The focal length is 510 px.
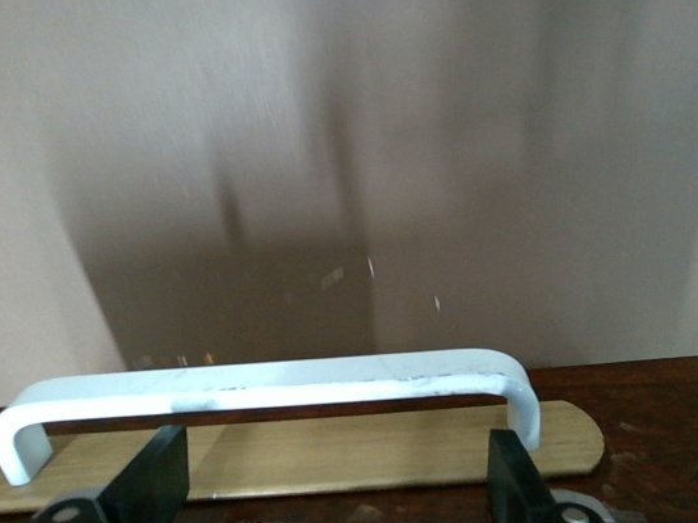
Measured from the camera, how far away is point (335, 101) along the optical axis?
10.00 inches

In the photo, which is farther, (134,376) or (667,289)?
(667,289)

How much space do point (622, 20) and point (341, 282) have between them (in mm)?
198

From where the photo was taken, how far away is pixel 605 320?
0.31 metres

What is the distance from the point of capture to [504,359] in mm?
173

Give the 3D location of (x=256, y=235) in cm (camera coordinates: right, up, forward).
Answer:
(-5.2, 1.5, 29.1)

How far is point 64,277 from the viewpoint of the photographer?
0.31 meters

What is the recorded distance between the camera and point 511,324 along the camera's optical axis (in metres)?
0.32

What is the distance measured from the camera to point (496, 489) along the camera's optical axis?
135mm

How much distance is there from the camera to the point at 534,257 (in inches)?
11.51

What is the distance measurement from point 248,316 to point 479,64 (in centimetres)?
19.6

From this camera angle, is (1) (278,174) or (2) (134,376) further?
(1) (278,174)

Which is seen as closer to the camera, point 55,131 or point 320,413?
point 320,413

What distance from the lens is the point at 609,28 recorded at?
0.23 metres

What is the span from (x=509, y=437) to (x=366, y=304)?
176 millimetres

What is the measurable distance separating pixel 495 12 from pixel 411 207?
0.345ft

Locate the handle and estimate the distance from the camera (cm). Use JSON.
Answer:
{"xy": [263, 388], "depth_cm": 16.8}

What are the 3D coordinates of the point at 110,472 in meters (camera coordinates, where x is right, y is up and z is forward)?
(-0.088, -0.078, 0.193)
